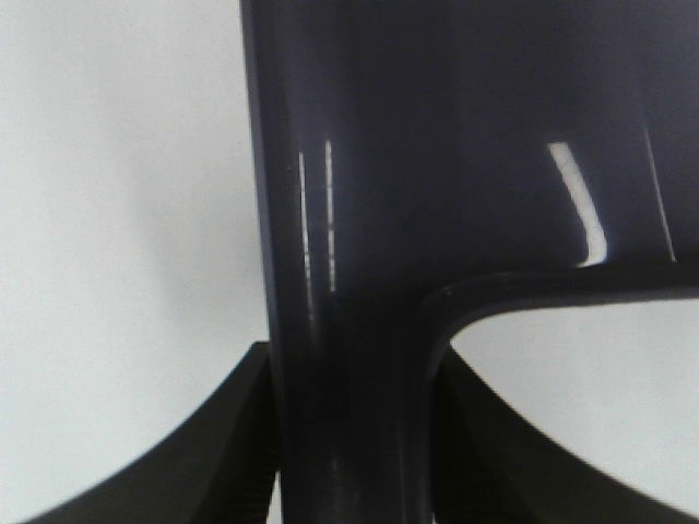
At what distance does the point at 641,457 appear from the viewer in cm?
18.4

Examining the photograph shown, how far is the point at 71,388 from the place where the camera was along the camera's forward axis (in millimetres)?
199

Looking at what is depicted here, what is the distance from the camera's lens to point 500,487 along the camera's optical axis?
67mm

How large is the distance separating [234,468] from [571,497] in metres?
0.043

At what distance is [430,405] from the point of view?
106 mm

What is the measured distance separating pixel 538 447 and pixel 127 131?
15.1 centimetres

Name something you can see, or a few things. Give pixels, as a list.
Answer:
- dustpan handle (350, 328)

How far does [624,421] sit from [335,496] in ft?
0.360

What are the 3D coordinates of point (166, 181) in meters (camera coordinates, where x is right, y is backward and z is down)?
(-0.059, -0.175, -0.018)

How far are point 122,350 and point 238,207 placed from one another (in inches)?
2.72

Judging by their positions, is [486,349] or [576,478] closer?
[576,478]

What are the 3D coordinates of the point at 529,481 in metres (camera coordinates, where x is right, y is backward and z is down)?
(0.023, -0.068, 0.031)

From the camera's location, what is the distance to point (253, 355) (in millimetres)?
108

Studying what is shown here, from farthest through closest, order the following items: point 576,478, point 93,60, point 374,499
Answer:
point 93,60 > point 374,499 > point 576,478

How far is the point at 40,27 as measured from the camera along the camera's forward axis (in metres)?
0.169

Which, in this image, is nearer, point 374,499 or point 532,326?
point 374,499

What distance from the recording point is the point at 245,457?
8.3cm

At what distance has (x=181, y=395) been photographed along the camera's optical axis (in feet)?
0.637
